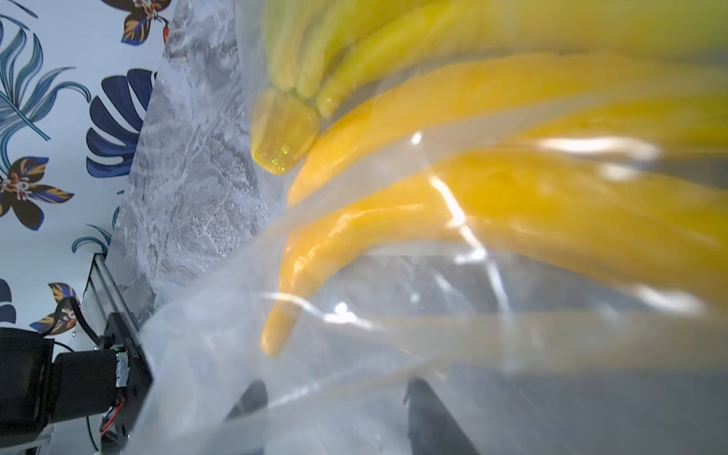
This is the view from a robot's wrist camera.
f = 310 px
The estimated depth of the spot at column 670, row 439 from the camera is 10.2 cm.
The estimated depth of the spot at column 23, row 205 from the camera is 46.0 cm.
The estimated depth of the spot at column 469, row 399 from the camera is 13.9 cm.
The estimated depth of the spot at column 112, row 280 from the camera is 46.4 cm.
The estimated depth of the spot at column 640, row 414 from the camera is 10.8 cm.
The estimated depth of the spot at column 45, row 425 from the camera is 26.5 cm.
